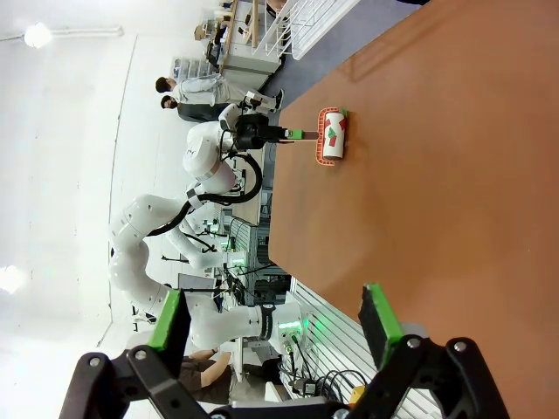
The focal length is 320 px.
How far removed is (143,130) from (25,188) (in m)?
1.762

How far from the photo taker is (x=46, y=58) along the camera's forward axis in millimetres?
3057

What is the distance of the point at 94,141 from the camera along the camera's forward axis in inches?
132.59

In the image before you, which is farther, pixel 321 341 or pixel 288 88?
pixel 288 88

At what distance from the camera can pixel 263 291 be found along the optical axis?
6.776 ft

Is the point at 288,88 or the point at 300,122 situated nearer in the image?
the point at 300,122

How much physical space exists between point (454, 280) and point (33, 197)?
4.321 metres

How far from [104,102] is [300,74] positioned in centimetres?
245.0

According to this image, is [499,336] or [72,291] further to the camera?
[72,291]

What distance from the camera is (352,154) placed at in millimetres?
707

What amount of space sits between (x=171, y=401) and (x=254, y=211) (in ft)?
6.514

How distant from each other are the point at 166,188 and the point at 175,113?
962 millimetres

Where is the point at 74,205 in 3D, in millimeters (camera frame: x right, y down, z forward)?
(-2518, -124, 3312)

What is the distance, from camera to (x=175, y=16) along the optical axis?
133.16 inches

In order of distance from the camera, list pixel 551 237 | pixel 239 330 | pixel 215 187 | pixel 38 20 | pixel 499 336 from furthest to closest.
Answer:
pixel 38 20 → pixel 239 330 → pixel 215 187 → pixel 499 336 → pixel 551 237

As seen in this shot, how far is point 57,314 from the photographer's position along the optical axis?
322.3cm

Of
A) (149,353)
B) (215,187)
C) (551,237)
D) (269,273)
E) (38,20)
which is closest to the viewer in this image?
(149,353)

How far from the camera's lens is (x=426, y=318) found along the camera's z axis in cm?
43.1

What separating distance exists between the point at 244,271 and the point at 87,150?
2.724m

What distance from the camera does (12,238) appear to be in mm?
3013

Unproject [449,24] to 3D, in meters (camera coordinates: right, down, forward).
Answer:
(0.269, -0.303, 0.386)

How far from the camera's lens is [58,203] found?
3.236 meters

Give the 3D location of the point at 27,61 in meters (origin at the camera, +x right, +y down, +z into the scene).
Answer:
(-3.484, -2.127, 2.955)
